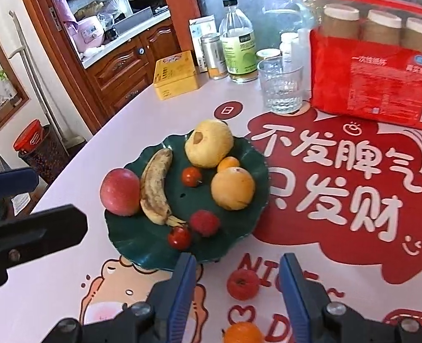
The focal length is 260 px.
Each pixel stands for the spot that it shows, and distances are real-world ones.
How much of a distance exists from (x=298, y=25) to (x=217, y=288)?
0.560 metres

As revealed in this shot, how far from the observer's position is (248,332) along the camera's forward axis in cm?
19.8

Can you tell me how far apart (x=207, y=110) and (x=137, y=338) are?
486 millimetres

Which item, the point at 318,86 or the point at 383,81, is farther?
the point at 318,86

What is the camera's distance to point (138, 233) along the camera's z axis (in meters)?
0.336

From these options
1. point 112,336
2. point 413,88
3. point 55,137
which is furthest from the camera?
point 55,137

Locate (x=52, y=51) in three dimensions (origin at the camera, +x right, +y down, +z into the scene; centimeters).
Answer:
(-76.3, -58.3, 94.6)

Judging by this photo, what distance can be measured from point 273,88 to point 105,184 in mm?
318

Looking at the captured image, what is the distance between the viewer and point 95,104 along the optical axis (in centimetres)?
123.3

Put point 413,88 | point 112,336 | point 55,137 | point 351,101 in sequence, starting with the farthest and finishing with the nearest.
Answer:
point 55,137 > point 351,101 > point 413,88 > point 112,336

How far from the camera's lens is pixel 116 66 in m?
1.354

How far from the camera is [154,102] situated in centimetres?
60.9

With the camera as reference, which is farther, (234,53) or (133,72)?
(133,72)

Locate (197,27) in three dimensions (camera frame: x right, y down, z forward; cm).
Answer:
(-4.3, -37.5, 58.8)

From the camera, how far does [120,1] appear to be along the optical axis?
1.328m

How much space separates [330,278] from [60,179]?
21.58 inches

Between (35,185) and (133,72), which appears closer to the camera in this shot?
(35,185)

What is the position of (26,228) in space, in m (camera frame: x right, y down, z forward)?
(-0.073, 0.020, 0.079)

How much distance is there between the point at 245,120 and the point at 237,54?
0.167m

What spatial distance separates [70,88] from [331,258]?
4.316 feet

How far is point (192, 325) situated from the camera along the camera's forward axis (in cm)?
24.4

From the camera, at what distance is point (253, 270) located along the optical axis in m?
0.273

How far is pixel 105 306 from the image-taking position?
11.11 inches
